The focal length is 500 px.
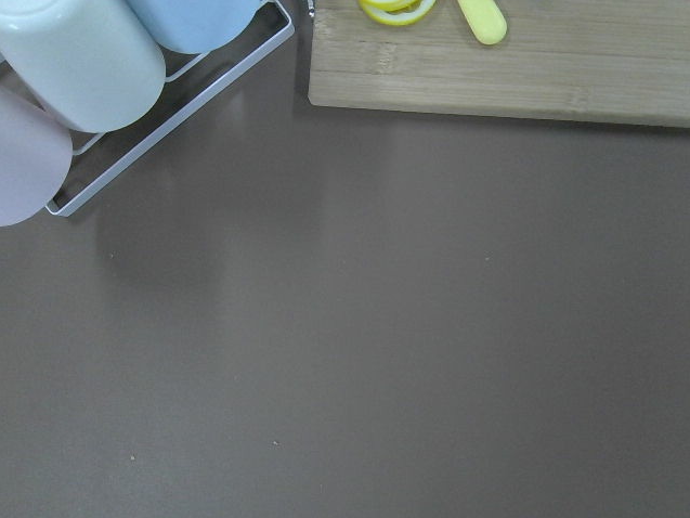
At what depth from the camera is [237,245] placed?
1.232 feet

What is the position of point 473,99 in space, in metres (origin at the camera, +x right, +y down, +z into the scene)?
(0.089, -0.111, 0.350)

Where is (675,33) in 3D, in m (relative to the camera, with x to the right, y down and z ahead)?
(0.225, -0.154, 0.341)

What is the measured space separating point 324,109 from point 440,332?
0.183 meters

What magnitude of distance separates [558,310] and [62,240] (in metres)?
0.372

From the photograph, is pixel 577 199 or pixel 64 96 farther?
pixel 577 199

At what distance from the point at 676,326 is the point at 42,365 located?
467 mm

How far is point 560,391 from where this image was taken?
14.11 inches

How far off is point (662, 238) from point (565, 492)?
193 millimetres

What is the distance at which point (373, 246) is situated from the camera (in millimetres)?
368

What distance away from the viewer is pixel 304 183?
372 millimetres

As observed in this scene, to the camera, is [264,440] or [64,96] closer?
[64,96]

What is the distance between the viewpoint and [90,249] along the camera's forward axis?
0.383 metres

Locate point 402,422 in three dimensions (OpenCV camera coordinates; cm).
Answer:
(4.2, 11.9, 36.6)

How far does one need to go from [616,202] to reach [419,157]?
143 millimetres

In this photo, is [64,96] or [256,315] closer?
[64,96]

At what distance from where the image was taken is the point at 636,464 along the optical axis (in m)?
0.354

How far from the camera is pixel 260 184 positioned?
1.229 feet

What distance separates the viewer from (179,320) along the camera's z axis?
0.378 m

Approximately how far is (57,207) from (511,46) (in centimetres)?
35.1

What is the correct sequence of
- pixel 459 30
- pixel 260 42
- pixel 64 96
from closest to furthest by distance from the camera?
pixel 64 96
pixel 459 30
pixel 260 42

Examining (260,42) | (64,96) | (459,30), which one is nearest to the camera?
(64,96)

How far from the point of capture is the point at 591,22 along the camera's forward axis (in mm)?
345
